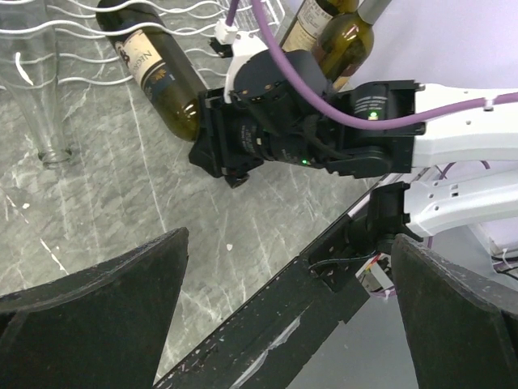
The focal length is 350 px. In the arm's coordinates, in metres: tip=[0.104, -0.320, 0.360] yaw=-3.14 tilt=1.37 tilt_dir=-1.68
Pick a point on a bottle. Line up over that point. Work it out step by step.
Bottle: pixel (162, 70)
Where the gripper would land: (164, 321)
Error right in the picture ≈ -0.069 m
Error up in the picture ≈ 0.287 m
Picture right, in the arm's axes = (cos(yaw), sin(yaw)) = (cos(-3.14), sin(-3.14)) = (-1.000, -0.002)
Picture up, in the arm's axes = (-sin(yaw), cos(yaw)) = (0.002, -1.000)
Move = error right × picture right + error up × picture up = -0.069 × (-1.000, -0.002) + 0.287 × (0.002, -1.000) = (0.070, -0.287) m
Target = tip + move = (0.104, -0.320) + (0.070, -0.287) = (0.174, -0.607) m
Distance to move = √(0.070² + (-0.287)²) = 0.295 m
Lined up before the move (within 0.02 m)? 0.295 ≥ 0.02, so no
